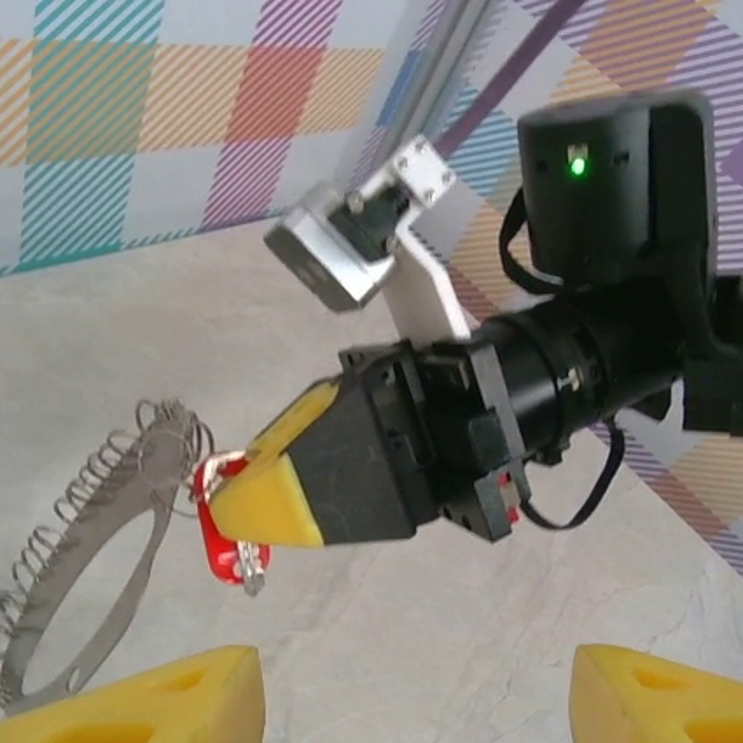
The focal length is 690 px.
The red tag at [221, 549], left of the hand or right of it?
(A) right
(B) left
B
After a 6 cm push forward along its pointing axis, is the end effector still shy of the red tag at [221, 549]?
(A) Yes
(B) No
A
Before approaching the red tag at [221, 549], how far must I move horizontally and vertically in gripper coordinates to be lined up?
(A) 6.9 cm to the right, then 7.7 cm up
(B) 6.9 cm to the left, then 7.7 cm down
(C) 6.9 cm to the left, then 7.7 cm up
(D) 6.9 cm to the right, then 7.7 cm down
B
